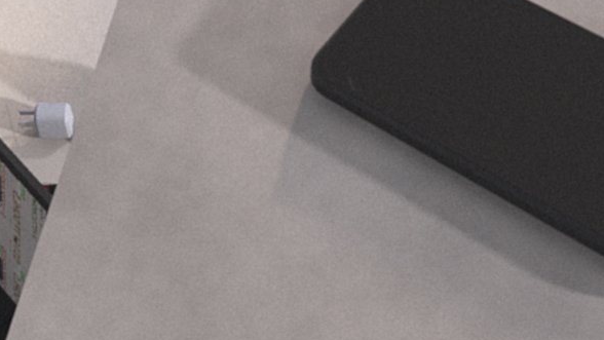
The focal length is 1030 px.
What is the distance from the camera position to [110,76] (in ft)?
1.15

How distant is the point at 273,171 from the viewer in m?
0.33

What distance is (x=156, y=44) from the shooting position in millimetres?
357

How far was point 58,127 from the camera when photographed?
3.197 feet

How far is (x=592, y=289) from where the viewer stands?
12.38 inches

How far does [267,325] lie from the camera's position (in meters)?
0.30

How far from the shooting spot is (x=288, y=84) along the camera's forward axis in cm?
35.0
